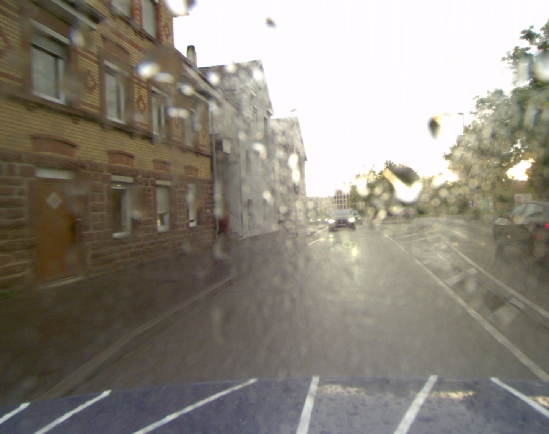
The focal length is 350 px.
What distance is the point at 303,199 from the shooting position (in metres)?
36.6

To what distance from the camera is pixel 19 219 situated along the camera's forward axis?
6783 millimetres

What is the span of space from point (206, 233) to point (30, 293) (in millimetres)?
7173

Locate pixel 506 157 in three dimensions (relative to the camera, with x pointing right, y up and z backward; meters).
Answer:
(17.77, 4.54, -24.35)

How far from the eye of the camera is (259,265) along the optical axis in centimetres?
951

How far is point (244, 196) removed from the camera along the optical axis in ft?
59.3

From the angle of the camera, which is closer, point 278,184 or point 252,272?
point 252,272

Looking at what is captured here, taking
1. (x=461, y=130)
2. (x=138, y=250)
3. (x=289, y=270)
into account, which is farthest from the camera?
(x=461, y=130)

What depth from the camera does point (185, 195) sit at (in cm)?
1240

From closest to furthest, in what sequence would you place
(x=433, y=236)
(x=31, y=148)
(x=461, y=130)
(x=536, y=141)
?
(x=31, y=148) → (x=536, y=141) → (x=433, y=236) → (x=461, y=130)

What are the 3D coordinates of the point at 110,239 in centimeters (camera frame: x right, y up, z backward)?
(-387, -52, -903)

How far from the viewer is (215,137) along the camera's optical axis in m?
15.9

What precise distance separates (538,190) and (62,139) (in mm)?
18640

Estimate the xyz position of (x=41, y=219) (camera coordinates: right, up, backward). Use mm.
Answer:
(-4455, -36, -7436)

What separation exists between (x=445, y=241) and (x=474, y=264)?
16.0 feet

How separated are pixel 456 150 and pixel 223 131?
63.1 ft

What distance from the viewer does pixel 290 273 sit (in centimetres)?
852

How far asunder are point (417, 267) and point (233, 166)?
1137 cm

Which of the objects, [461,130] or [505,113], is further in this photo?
[461,130]

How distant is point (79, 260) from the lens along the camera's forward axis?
811 cm

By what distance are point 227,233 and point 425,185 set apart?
64903 millimetres

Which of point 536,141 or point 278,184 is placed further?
point 278,184

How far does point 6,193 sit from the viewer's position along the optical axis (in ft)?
21.7
